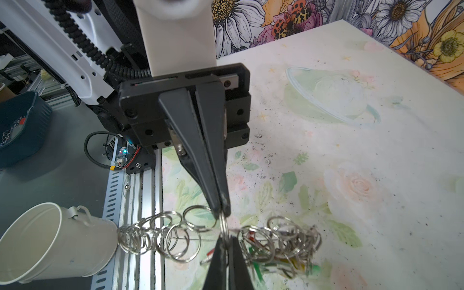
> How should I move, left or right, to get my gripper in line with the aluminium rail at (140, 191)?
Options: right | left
left
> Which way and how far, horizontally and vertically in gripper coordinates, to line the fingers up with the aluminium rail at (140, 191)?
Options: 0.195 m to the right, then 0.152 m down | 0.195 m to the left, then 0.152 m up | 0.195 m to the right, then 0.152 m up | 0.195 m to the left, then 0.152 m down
0.195 m to the left, then 0.152 m down
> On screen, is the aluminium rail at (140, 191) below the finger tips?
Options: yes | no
no
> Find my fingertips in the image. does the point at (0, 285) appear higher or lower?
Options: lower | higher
lower
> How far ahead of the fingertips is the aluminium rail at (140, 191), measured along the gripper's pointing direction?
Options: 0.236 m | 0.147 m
0.236 m
